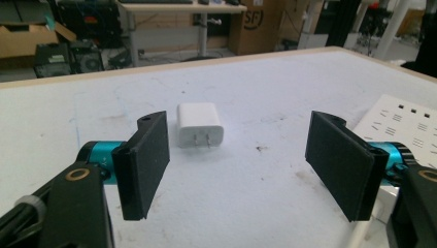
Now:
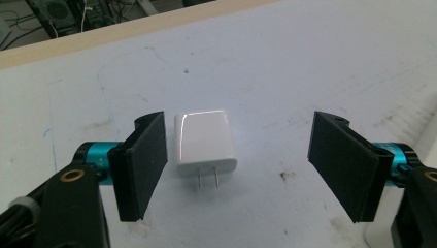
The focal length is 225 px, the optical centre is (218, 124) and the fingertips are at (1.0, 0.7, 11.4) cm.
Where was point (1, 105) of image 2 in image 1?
[35, 104]
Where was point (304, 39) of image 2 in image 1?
[270, 79]
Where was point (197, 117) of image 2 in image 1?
[193, 105]
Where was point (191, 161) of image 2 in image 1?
[189, 125]
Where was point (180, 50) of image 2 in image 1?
[179, 81]
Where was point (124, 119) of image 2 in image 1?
[135, 115]
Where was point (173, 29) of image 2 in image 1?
[173, 70]
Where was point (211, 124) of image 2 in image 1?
[204, 109]
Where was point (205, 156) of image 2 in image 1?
[200, 123]
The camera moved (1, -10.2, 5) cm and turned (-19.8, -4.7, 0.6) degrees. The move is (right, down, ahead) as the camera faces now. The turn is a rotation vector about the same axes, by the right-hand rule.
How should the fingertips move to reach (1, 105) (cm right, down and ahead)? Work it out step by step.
Match in image 1: (35, 104)
Lens distortion: small
With the camera's turn undone = (35, 104) rotated by (19.8, 4.7, -0.6) degrees = (48, 26)
Parallax in y = 26 − 105 = -79 px
Pixels from centre = 26 − 124 = -98 px
Depth = (focal length × move down − pixels from centre × move ahead) / parallax = (225 × (-10.2) − (-98) × 5) / (-79) = (-2295 − (-490)) / (-79) = -1805 / (-79) = 22.8 cm
Right of the camera ≈ -22.3 cm
Down from the camera ≈ -1.9 cm
From the fingertips = (right, down, depth) − fingertips = (-22.3, -1.9, 22.8) − (1.0, 0.7, 11.4) = (-23.3, -2.6, 11.4) cm
Would the fingertips close on that exact spot? no
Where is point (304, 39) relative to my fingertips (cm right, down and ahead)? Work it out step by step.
Match in image 1: (270, 79)
Lens distortion: small
With the camera's turn undone = (270, 79) rotated by (19.8, 4.7, -0.6) degrees = (298, -15)
Parallax in y = -15 − 39 = -54 px
Pixels from centre = -15 − 124 = -139 px
Depth = (focal length × move down − pixels from centre × move ahead) / parallax = (225 × (-10.2) − (-139) × 5) / (-54) = (-2295 − (-695)) / (-54) = -1600 / (-54) = 29.6 cm
Right of the camera = (x − centre x) × depth / focal length = (304 − 218) × 29.6 / 225 = 11.3 cm
Down from the camera = (y − centre y) × depth / focal length = (39 − 124) × 29.6 / 225 = -11.2 cm
From the fingertips = (right, down, depth) − fingertips = (11.3, -11.2, 29.6) − (1.0, 0.7, 11.4) = (10.3, -11.9, 18.2) cm
Would the fingertips close on that exact spot? no
